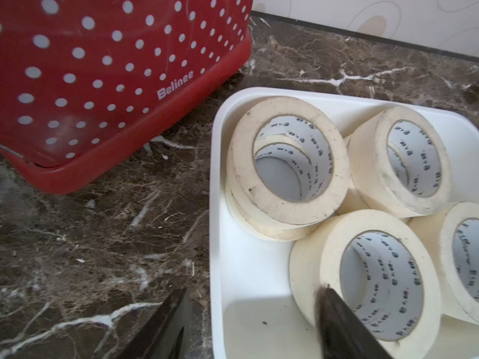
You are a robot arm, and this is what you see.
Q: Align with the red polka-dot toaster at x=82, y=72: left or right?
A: left
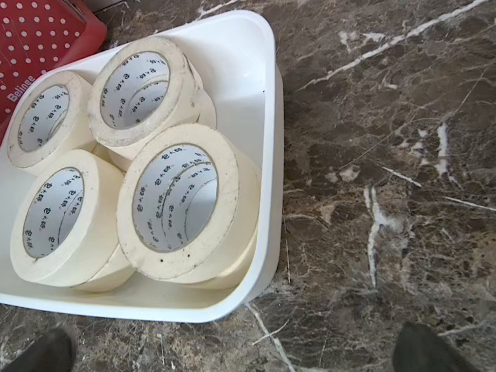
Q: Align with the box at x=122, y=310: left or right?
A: left
